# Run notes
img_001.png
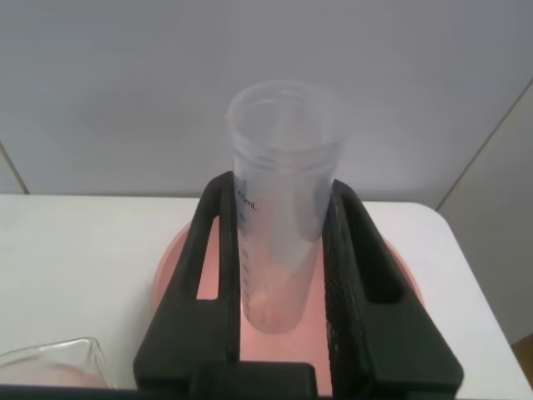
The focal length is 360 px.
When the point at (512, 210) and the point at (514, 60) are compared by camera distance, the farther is the point at (512, 210).
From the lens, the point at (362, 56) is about 9.6 inches away.
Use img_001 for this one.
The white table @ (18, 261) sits 10.3 inches from the camera.
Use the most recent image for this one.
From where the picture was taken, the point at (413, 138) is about 12.0 inches away.
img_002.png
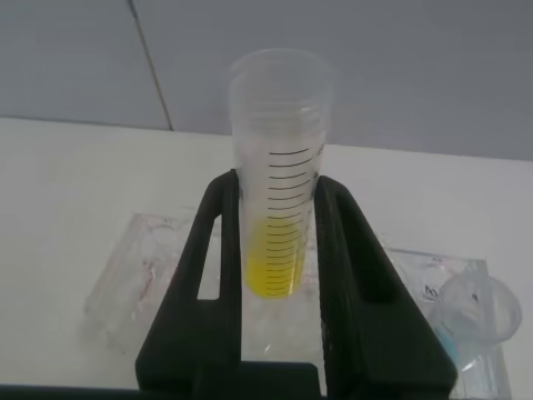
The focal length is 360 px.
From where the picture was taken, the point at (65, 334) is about 11.0 inches away.
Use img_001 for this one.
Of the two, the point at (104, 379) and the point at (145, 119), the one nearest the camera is the point at (104, 379).
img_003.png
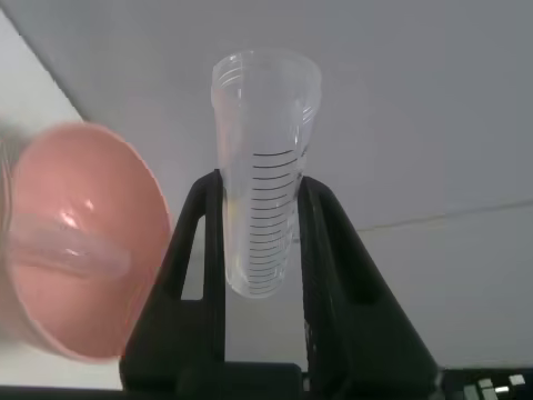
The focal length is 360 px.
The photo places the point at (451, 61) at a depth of 10.8 inches.
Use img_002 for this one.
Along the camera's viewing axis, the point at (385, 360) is 2.7 inches out.
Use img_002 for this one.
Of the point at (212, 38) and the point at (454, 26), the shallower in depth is the point at (454, 26).
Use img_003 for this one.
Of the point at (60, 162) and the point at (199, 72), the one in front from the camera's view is the point at (60, 162).
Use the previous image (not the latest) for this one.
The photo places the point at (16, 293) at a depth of 12.1 inches.
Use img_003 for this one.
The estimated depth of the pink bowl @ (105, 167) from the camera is 10.0 inches.
